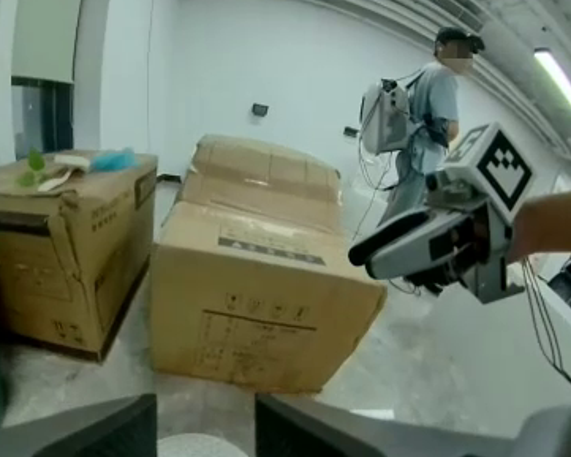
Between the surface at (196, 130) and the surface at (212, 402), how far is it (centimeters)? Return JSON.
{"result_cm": 286.6}
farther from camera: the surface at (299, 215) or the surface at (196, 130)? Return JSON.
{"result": "surface at (196, 130)"}
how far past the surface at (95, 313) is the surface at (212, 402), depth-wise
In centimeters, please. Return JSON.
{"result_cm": 9.4}
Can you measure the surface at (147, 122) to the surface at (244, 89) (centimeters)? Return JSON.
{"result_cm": 117.4}
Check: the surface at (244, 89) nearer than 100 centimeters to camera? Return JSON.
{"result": false}
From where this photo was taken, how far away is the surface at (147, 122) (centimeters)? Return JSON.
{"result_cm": 205.7}
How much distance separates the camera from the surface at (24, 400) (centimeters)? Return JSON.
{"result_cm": 26.9}
